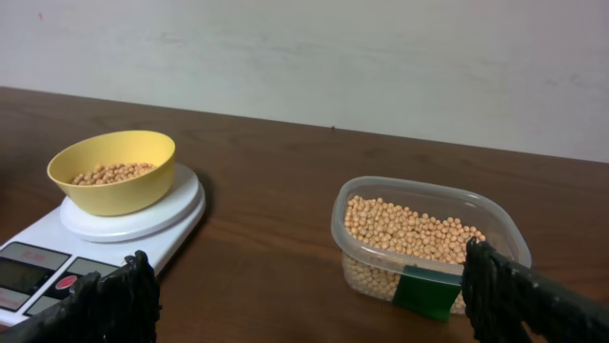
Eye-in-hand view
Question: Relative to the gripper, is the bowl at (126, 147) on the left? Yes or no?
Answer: Yes.

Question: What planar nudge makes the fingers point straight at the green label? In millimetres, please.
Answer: 101 millimetres to the right and 119 millimetres down.

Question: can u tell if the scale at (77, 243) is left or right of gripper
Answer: Left.

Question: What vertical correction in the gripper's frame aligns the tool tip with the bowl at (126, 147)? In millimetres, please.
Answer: 55 millimetres down.

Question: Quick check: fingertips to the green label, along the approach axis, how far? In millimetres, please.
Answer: About 113 millimetres.

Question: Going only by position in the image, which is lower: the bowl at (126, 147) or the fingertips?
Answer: The fingertips.

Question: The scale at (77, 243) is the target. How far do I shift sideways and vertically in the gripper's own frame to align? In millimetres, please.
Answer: 218 millimetres to the left and 116 millimetres down.

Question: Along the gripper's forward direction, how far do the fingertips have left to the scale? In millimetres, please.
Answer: About 166 millimetres.

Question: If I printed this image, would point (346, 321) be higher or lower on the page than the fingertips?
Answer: Lower.

